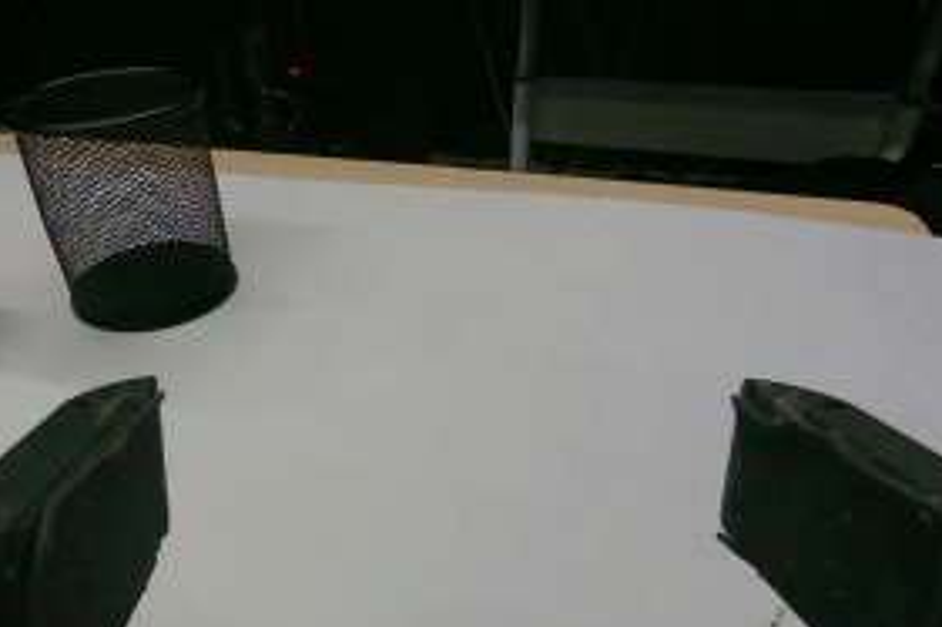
Prompt: The cup — how wide is it in reality?
Options: 16 mm | 35 mm | 77 mm
Response: 77 mm

Prompt: Say the depth of the cup.
Options: 185 mm | 78 mm | 120 mm | 286 mm
Response: 286 mm

Prompt: How long do you think the cup is?
Options: 202 mm | 510 mm | 127 mm | 321 mm
Response: 127 mm

